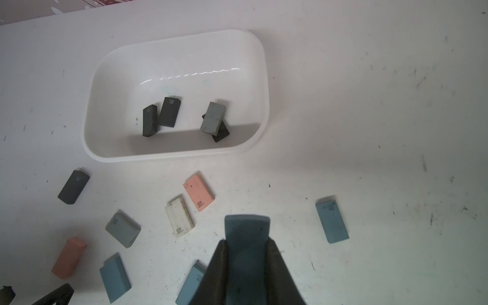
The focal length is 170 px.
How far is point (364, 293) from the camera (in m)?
0.202
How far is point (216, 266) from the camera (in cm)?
7.3
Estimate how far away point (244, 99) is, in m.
0.275
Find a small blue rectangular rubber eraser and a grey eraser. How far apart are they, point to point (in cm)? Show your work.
Small blue rectangular rubber eraser: at (329, 214), depth ≈ 21.7 cm
Grey eraser: at (122, 228), depth ≈ 24.3 cm
Gap in the image plane ≈ 28.2 cm
Depth gap = 24.3 - 21.7 = 2.6 cm
Distance = sqrt(gap in the image plane^2 + depth gap^2) = sqrt(28.2^2 + 2.6^2) = 28.3 cm
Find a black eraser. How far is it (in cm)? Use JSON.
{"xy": [72, 189], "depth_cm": 26.7}
